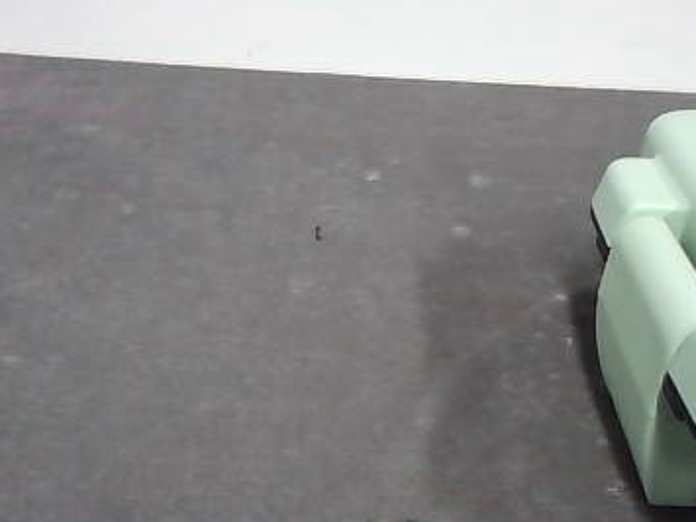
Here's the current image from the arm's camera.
pixel (436,360) camera depth:
369 millimeters.
distance pixel (518,342) to pixel (95,46):
464 millimeters.
camera range to pixel (571,122):
634 millimeters.
pixel (518,342) depth estimate:
383 millimeters.
